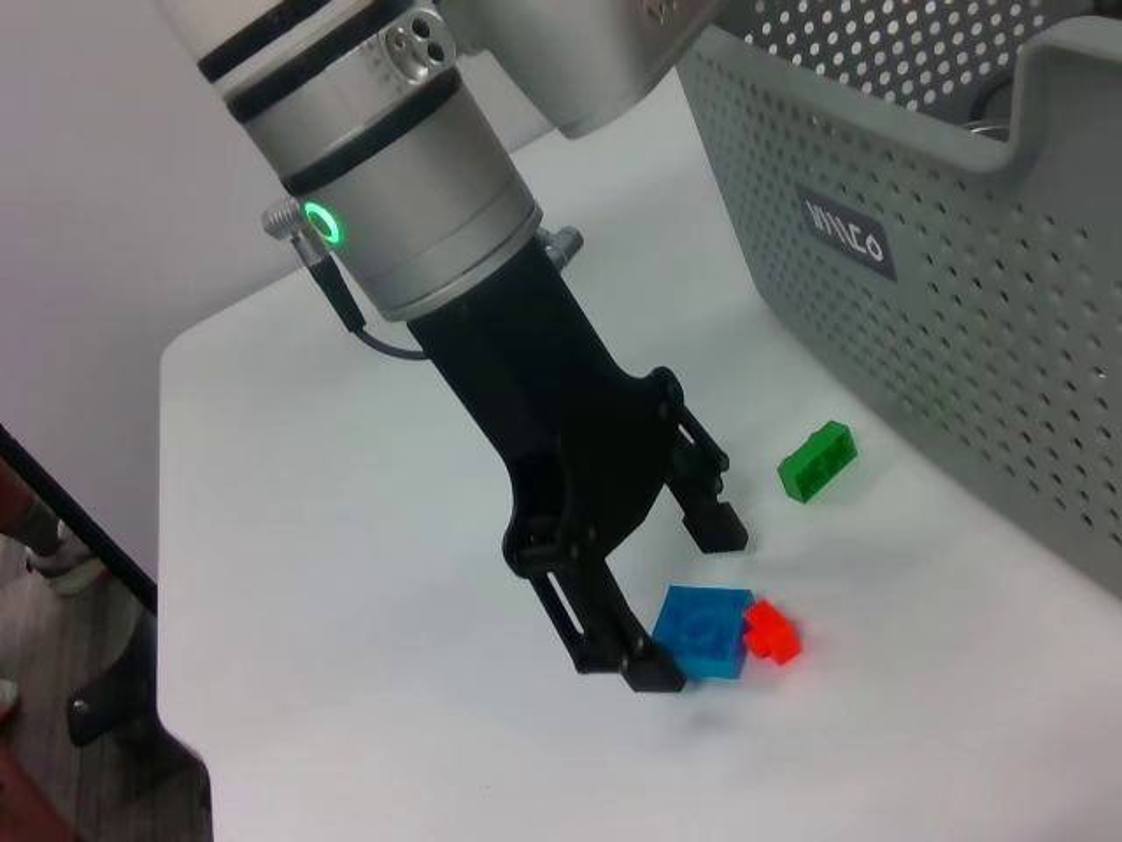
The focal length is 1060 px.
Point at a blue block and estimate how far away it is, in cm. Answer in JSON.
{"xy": [703, 632], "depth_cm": 36.8}
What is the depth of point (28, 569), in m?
2.086
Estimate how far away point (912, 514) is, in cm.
38.5
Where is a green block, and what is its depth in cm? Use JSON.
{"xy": [816, 462], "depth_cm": 40.8}
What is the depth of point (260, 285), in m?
0.786
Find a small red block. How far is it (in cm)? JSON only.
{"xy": [766, 632], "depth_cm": 35.5}
